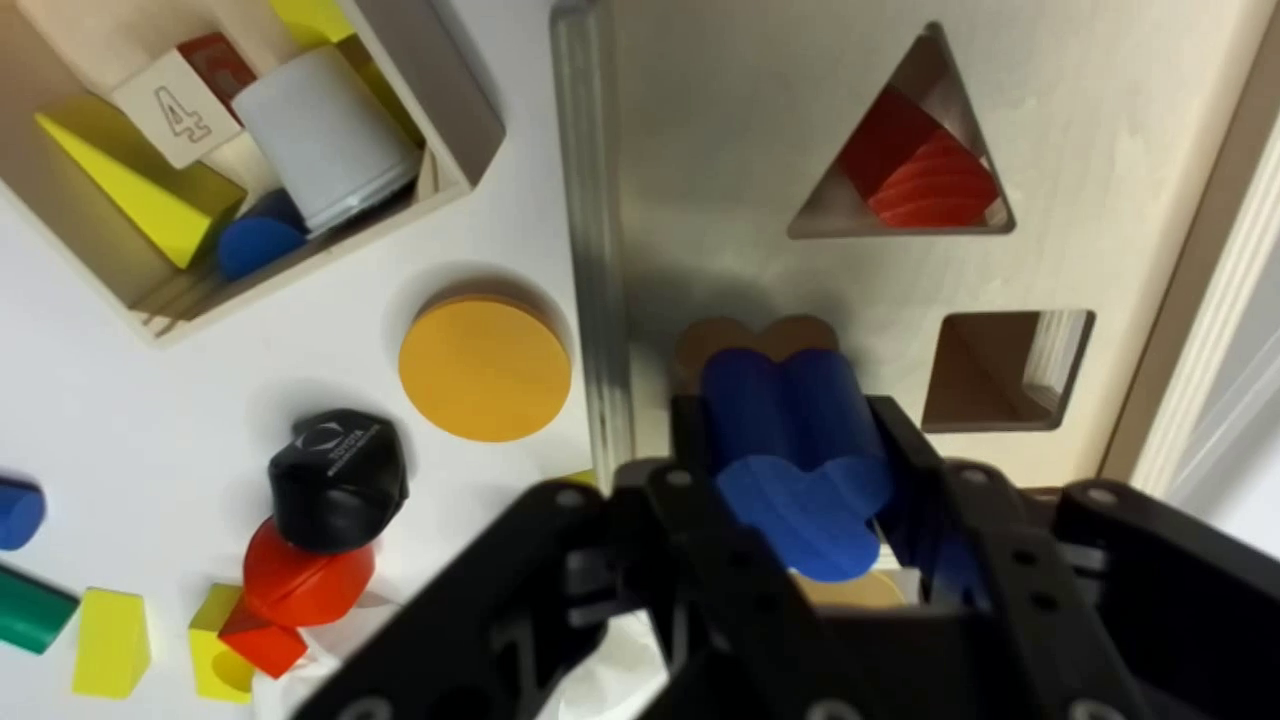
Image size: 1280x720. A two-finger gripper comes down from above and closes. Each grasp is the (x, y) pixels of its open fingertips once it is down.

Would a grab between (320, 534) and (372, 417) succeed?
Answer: No

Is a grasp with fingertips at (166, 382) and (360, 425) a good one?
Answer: No

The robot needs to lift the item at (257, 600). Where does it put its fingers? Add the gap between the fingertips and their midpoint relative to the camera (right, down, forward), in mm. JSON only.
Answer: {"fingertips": [[230, 480], [408, 545]], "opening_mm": 83, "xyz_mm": [-149, 70, 338]}

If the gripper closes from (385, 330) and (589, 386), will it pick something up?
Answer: Yes

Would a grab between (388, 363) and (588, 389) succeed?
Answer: Yes

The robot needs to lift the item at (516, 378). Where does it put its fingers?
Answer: [[385, 327], [589, 388]]

